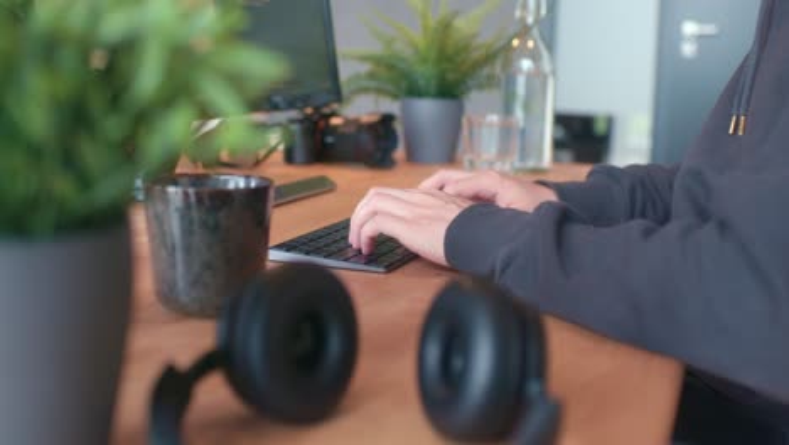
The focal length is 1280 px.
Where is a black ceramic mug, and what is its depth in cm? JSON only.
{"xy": [206, 236], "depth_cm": 87.1}
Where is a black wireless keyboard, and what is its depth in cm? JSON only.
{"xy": [341, 250], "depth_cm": 107.0}
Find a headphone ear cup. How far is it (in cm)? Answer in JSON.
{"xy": [292, 343], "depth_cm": 75.0}
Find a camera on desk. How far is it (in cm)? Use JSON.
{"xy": [343, 139], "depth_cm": 167.0}
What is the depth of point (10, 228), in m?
0.669
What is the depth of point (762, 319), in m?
0.879
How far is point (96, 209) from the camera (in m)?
0.679
